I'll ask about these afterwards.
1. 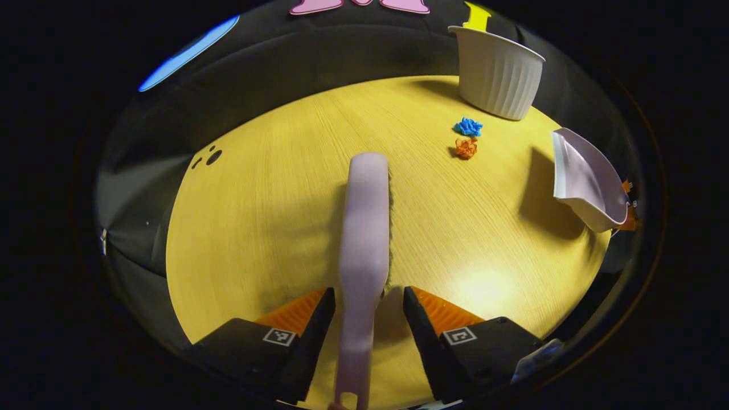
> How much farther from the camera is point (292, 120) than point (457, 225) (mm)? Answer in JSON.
{"value_mm": 164}
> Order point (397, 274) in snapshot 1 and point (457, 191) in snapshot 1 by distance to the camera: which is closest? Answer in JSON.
{"value": "point (397, 274) in snapshot 1"}
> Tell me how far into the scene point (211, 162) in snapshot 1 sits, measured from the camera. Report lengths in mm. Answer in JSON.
{"value_mm": 323}
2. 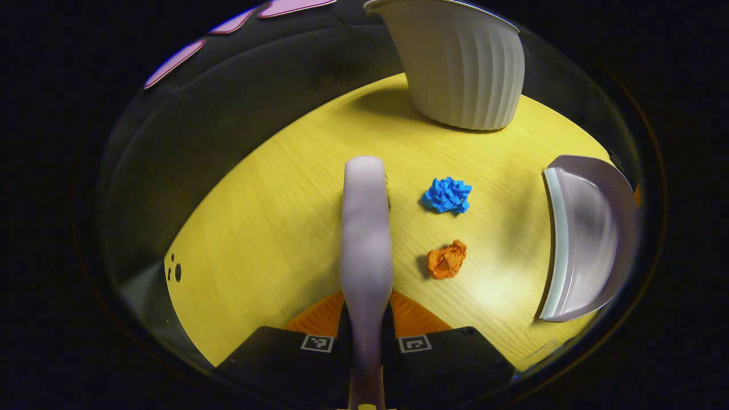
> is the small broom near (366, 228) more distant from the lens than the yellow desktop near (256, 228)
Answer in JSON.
{"value": false}
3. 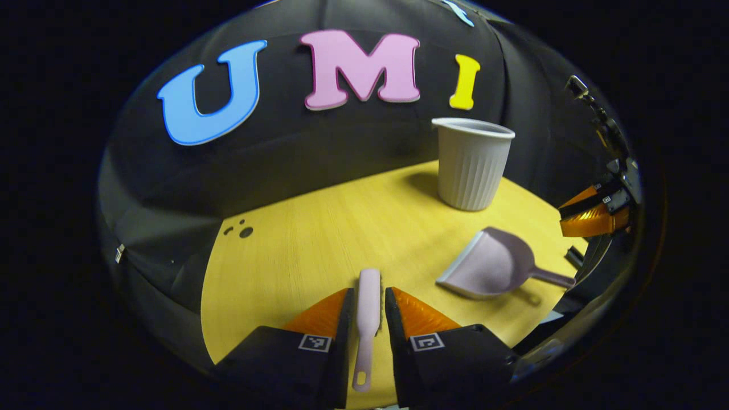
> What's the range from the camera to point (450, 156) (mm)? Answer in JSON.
{"value_mm": 383}
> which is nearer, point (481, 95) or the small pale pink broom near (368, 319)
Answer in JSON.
{"value": "small pale pink broom near (368, 319)"}
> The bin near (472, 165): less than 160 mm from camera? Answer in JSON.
{"value": false}
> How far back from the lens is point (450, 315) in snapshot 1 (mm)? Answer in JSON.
{"value_mm": 86}
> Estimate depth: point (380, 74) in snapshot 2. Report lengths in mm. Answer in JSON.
{"value_mm": 313}
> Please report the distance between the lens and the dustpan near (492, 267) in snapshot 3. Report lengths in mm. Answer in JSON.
{"value_mm": 285}
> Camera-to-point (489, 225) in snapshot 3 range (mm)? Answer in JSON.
{"value_mm": 392}
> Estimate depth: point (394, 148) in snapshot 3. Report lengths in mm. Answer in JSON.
{"value_mm": 609}
